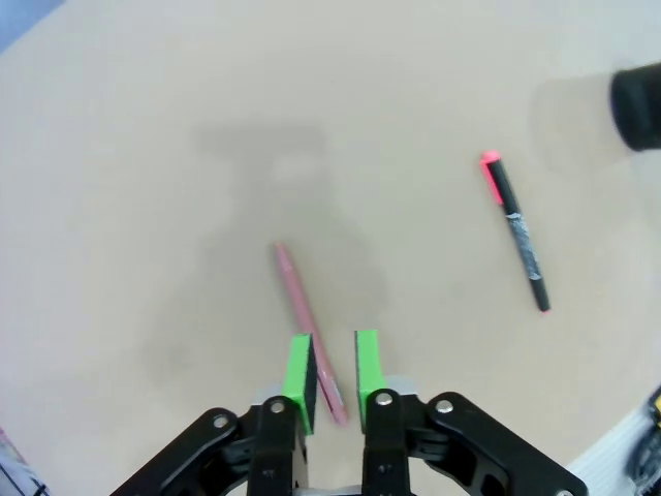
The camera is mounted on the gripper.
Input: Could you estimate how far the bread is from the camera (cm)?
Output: I'd need a view that shows the bread, and this one doesn't.
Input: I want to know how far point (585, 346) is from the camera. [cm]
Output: Depth: 29.0 centimeters.
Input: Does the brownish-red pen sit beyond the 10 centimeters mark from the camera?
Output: yes
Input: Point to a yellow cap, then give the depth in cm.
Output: I can't spot any yellow cap.
